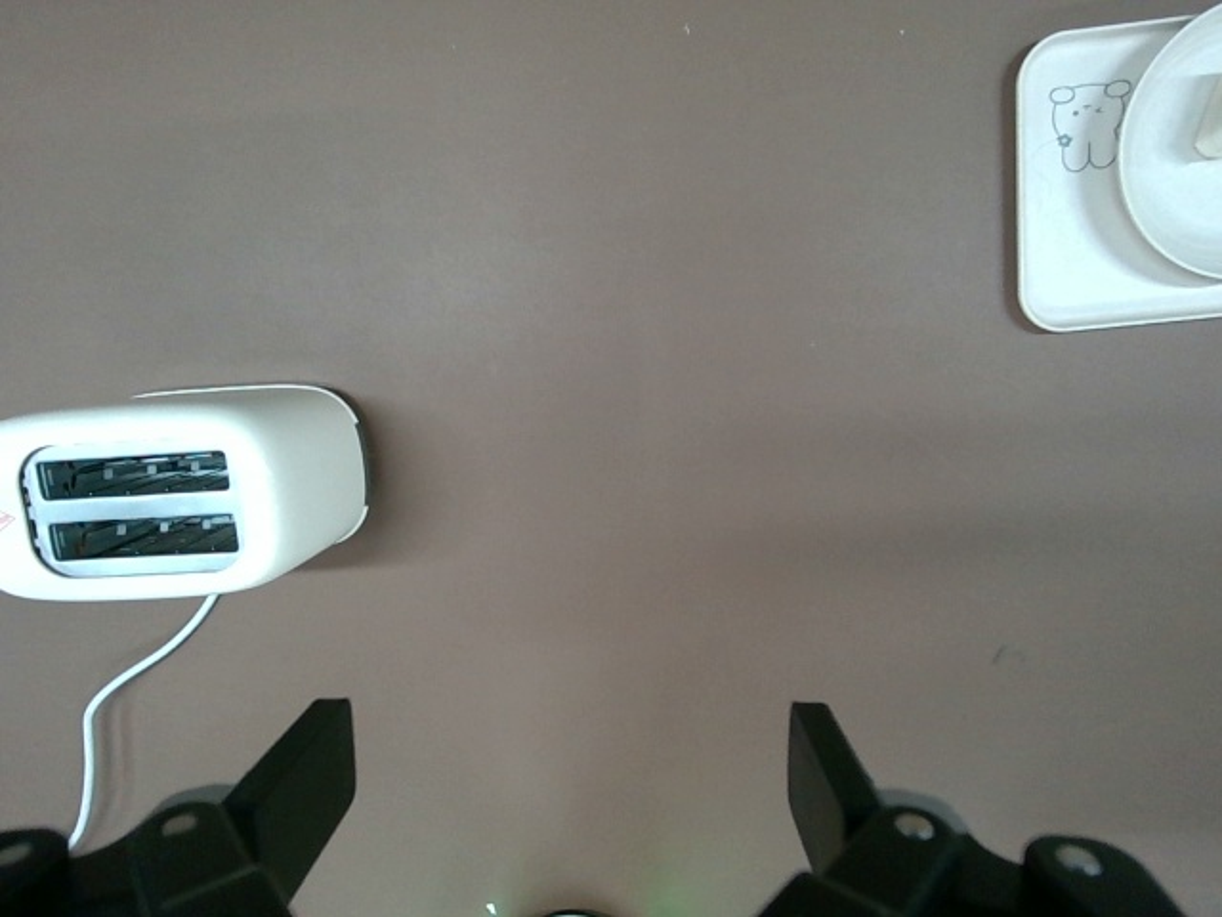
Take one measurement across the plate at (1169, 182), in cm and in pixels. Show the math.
Physical size ≈ 15.5 cm
Edge pixels: (1169, 41), (1169, 258)
Size in the image = 258 − 41 = 217 px
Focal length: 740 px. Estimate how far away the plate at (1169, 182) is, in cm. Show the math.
Distance from the camera = focal length × physical size ÷ size in the image = 740 × 15.5 ÷ 217 = 52.9 cm
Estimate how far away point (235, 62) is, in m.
0.585
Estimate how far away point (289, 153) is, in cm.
59.5
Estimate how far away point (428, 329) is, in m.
0.614
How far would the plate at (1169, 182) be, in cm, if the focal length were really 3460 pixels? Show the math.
Distance from the camera = focal length × physical size ÷ size in the image = 3460 × 15.5 ÷ 217 = 247.1 cm
